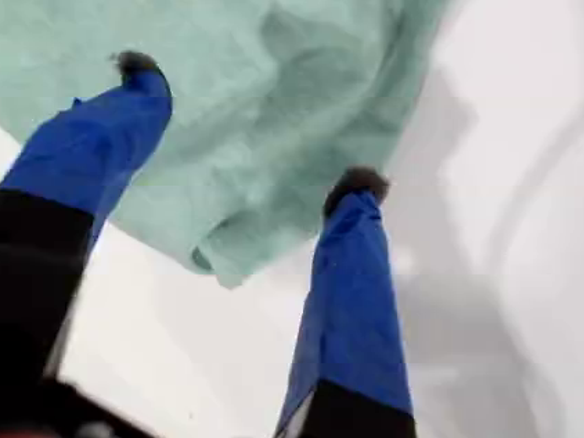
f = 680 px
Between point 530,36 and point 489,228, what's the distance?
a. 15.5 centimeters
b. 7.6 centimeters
b
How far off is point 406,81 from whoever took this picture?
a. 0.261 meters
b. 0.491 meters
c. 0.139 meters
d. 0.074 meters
a
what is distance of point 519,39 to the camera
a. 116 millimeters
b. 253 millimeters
b
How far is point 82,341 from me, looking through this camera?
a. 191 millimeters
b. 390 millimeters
b
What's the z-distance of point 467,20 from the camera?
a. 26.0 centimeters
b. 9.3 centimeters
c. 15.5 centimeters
a
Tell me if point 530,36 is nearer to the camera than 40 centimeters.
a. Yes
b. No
a
